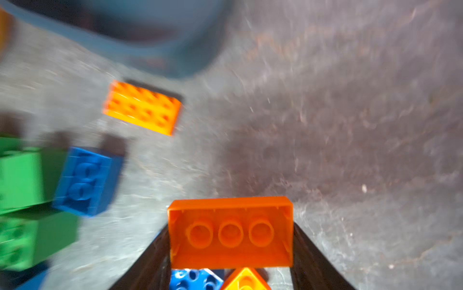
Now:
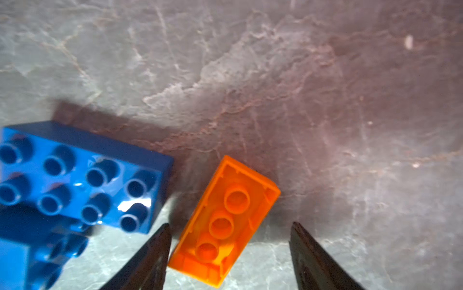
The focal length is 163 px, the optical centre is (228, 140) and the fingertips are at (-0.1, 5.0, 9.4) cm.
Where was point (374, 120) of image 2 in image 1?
[354, 232]
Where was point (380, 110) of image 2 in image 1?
[356, 226]
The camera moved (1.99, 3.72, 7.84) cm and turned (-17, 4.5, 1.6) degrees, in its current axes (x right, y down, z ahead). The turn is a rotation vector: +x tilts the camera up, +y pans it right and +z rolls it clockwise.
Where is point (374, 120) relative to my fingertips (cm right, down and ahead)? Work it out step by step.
In image 1: (354, 232)
Lens distortion: small, but non-square pixels can throw off triangulation
Depth ≈ 8.9 cm
Right of the camera = (x - centre x) × depth / focal length = (374 - 228) × 8.9 / 163 = 8.0 cm
Down from the camera = (y - centre y) × depth / focal length = (120 - 140) × 8.9 / 163 = -1.1 cm
From the fingertips = (right, down, depth) - fingertips = (8.0, -1.1, 8.9) - (-0.1, 5.0, 9.4) = (8.1, -6.1, -0.5) cm
If I closed now, would that point be between the fingertips? no
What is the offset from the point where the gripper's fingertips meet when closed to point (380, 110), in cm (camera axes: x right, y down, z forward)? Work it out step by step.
In image 1: (356, 226)
Lens distortion: small, but non-square pixels can throw off triangulation
Depth ≈ 8.8 cm
Right of the camera = (x - centre x) × depth / focal length = (380 - 228) × 8.8 / 163 = 8.2 cm
Down from the camera = (y - centre y) × depth / focal length = (110 - 140) × 8.8 / 163 = -1.6 cm
From the fingertips = (right, down, depth) - fingertips = (8.2, -1.6, 8.8) - (-0.1, 5.0, 9.4) = (8.3, -6.6, -0.6) cm
If I closed now, would that point be between the fingertips? no
